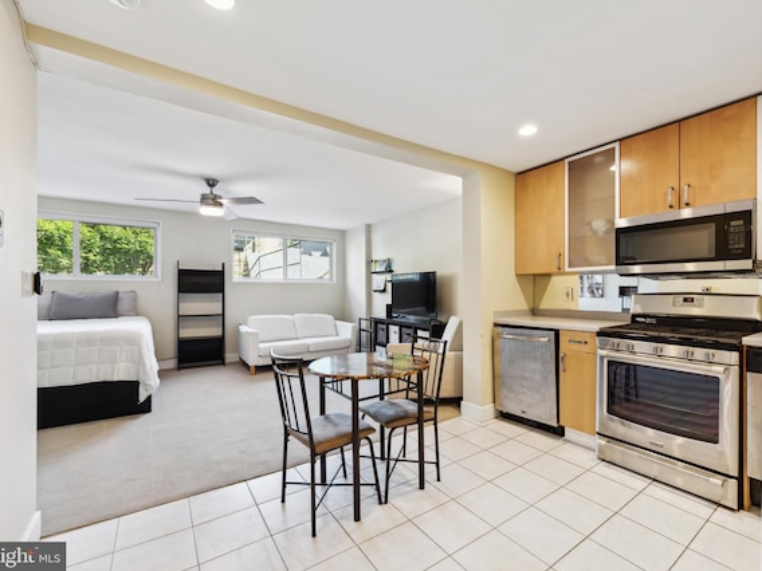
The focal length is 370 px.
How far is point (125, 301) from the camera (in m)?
5.371
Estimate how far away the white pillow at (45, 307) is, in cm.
478.7
